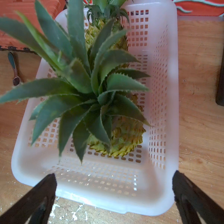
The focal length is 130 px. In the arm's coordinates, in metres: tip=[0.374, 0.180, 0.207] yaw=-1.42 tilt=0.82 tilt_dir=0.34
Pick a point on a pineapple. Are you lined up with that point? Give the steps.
Pineapple: at (120, 139)
Going straight down, the gripper lands at: (133, 165)
Gap right in the image: about -0.007 m
Gap up in the image: about 0.035 m
Image right, in the arm's axes = (cos(yaw), sin(yaw)) = (cos(-1.42), sin(-1.42)) = (0.150, -0.989)
Image up, in the arm's axes = (-sin(yaw), cos(yaw)) = (0.989, 0.150)
Move = gap right * image right + gap up * image up = -0.007 * (0.150, -0.989) + 0.035 * (0.989, 0.150) = (0.034, 0.012) m
Target = tip + move = (0.374, 0.180) + (0.034, 0.012) = (0.408, 0.192) m
Distance to move = sqrt(0.034^2 + 0.012^2) = 0.036 m
Lined up (within 0.02 m)? 0.036 >= 0.02, so no
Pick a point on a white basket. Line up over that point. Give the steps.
White basket: at (104, 195)
Going straight down, the gripper lands at: (133, 165)
Gap right in the image: about -0.033 m
Gap up in the image: about -0.031 m
Image right, in the arm's axes = (cos(yaw), sin(yaw)) = (cos(-1.42), sin(-1.42)) = (0.150, -0.989)
Image up, in the arm's axes = (-sin(yaw), cos(yaw)) = (0.989, 0.150)
Move = gap right * image right + gap up * image up = -0.033 * (0.150, -0.989) + (-0.031) * (0.989, 0.150) = (-0.036, 0.028) m
Target = tip + move = (0.374, 0.180) + (-0.036, 0.028) = (0.338, 0.208) m
Distance to move = sqrt((-0.036)^2 + 0.028^2) = 0.046 m
Lined up already (within 0.02 m)? 0.046 >= 0.02, so no
